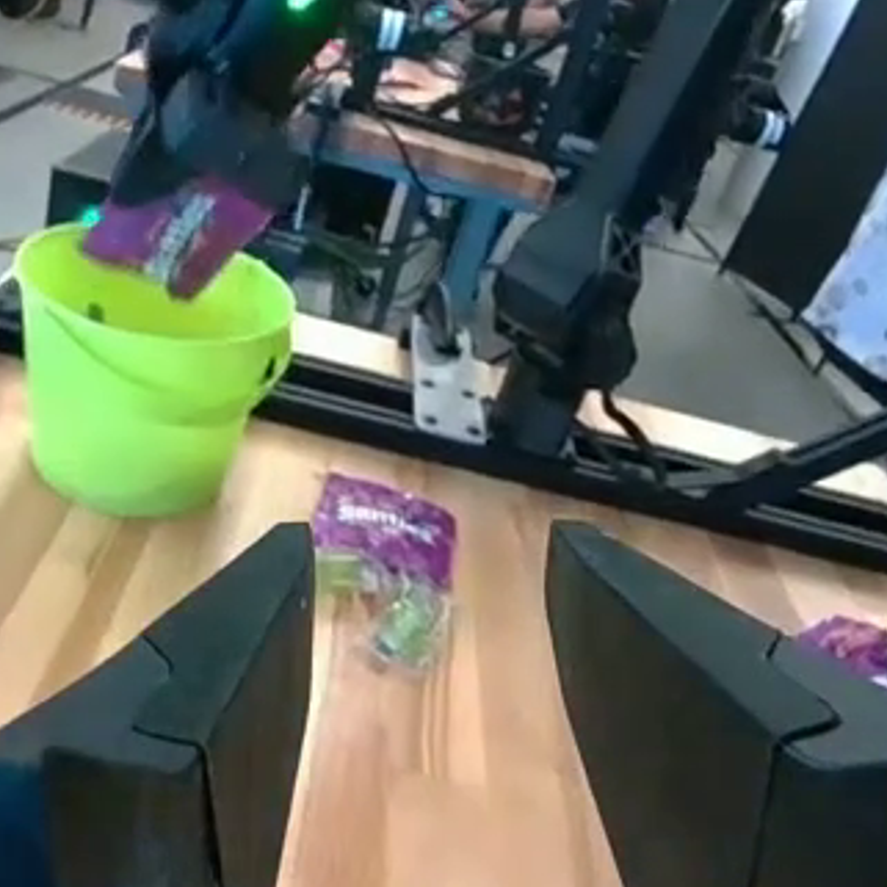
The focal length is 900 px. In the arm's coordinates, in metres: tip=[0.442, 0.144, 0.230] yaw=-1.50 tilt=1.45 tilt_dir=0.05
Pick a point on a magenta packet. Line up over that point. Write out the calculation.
Magenta packet: pixel (180, 227)
Spot straight below the gripper: below the picture
Error right in the picture ≈ -0.087 m
Error up in the picture ≈ 0.345 m
Picture right, in the arm's axes = (cos(yaw), sin(yaw)) = (cos(-1.50), sin(-1.50)) = (0.071, -0.997)
Picture up, in the arm's axes = (-sin(yaw), cos(yaw)) = (0.997, 0.071)
Move = error right · picture right + error up · picture up = -0.087 · (0.071, -0.997) + 0.345 · (0.997, 0.071) = (0.338, 0.111) m
Target = tip + move = (0.442, 0.144) + (0.338, 0.111) = (0.780, 0.255) m
Distance to move = √(0.338² + 0.111²) = 0.356 m
Already lined up (within 0.02 m)? 0.356 ≥ 0.02, so no
